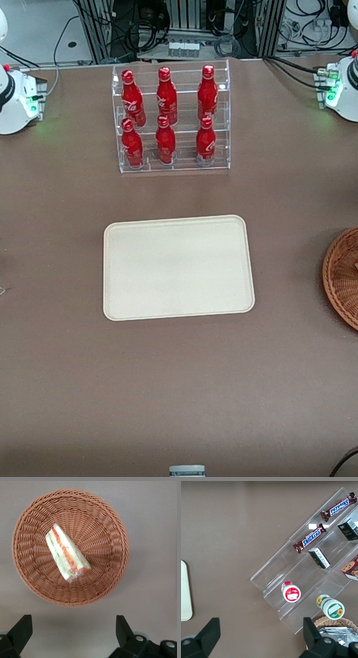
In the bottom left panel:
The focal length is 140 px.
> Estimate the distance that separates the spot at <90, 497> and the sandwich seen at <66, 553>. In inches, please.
5.3 in
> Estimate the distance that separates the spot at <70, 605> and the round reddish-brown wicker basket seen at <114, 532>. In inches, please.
8.9 in
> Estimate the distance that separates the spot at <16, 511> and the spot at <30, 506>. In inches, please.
3.3 in
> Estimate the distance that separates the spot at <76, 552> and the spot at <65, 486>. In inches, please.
7.4 in
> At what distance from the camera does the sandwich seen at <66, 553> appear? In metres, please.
0.309 m
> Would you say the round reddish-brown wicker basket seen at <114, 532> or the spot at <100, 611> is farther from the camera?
The spot at <100, 611>
